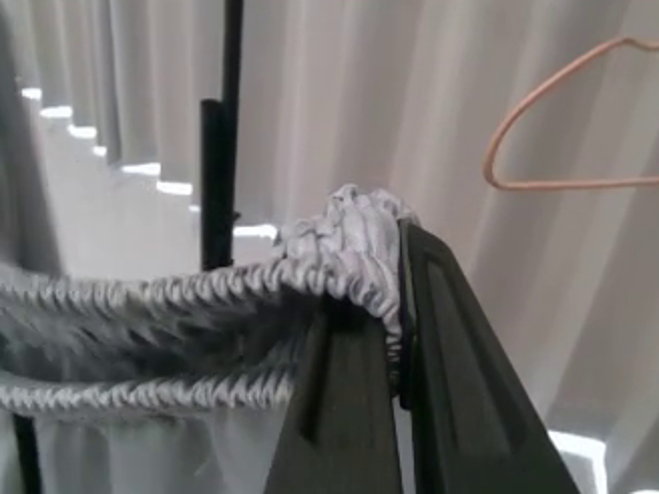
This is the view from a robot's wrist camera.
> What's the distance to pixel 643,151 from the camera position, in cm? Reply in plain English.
The z-distance from the camera to pixel 643,151 is 107.3 cm.
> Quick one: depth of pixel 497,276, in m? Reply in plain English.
The depth of pixel 497,276 is 1.356 m.
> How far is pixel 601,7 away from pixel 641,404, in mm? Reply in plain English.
Measured in 3D, the distance from pixel 601,7 to pixel 641,404 is 717 mm.
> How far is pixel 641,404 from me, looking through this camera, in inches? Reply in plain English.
The distance between the lens and pixel 641,404 is 47.8 in.
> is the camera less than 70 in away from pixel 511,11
yes
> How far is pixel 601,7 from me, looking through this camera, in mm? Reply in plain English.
The depth of pixel 601,7 is 1046 mm.
